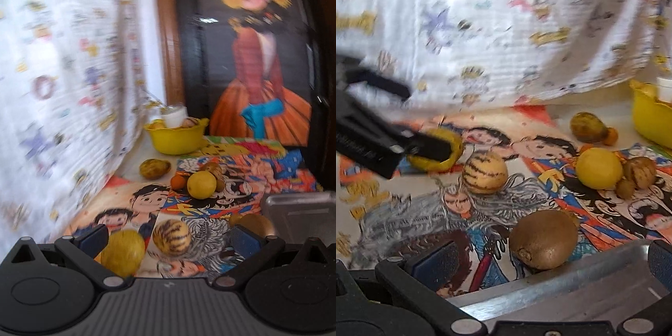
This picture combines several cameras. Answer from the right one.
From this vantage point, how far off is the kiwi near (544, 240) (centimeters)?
Approx. 24.2 cm
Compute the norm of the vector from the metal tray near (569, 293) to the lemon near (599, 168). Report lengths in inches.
Approx. 7.1 in
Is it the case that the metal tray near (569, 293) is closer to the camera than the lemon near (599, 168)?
Yes
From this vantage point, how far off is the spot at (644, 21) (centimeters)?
Approx. 50.6 cm
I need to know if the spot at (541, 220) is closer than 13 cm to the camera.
No
